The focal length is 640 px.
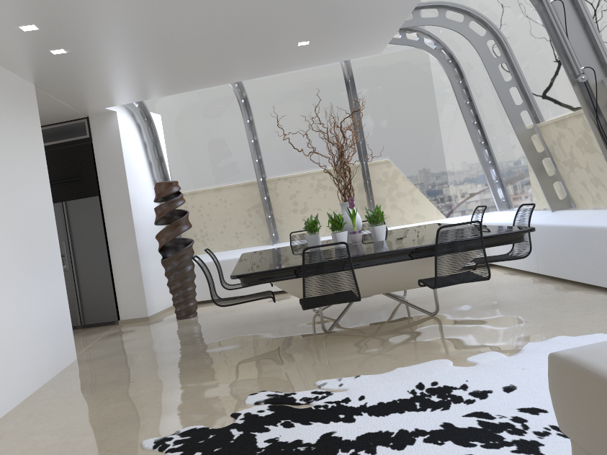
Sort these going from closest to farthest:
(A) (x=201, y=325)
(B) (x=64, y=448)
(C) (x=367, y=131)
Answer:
1. (B) (x=64, y=448)
2. (A) (x=201, y=325)
3. (C) (x=367, y=131)

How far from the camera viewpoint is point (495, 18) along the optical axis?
698cm

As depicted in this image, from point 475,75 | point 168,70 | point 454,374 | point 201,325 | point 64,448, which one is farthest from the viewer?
point 475,75

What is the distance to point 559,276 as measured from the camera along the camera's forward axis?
6.79 meters

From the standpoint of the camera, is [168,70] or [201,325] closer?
[168,70]

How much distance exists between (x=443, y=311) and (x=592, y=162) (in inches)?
84.9

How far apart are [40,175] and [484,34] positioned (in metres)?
5.19

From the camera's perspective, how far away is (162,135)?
961 cm

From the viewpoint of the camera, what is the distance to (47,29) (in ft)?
16.3

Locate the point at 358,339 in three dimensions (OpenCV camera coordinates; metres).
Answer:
(0.48, 0.97, 5.56)

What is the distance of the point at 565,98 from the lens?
652cm

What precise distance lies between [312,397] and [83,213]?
5833 mm

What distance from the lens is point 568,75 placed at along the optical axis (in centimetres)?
569

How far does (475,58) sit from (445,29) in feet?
1.78

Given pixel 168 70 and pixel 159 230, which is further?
pixel 159 230

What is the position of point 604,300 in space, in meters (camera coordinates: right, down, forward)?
(2.62, 0.64, 5.62)

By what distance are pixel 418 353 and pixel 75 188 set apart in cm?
591

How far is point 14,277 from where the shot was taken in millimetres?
5359

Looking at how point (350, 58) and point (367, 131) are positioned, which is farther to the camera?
point (367, 131)

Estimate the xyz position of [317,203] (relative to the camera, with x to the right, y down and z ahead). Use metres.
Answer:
(0.22, -0.36, 9.58)

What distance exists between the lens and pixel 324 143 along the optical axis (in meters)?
9.34

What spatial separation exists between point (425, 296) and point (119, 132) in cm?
463

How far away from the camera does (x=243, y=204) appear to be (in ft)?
31.9
